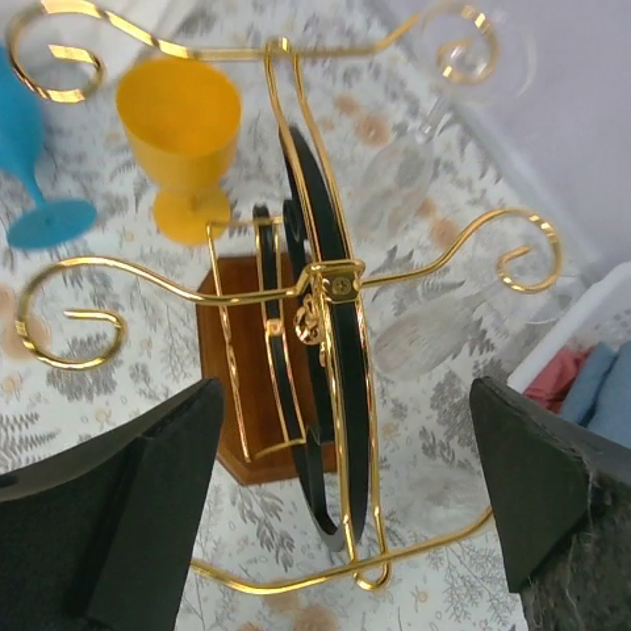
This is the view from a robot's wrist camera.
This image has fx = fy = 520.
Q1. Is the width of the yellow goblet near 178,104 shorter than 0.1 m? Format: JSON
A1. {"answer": true}

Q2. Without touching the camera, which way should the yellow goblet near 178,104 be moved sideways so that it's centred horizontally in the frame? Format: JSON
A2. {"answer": "right"}

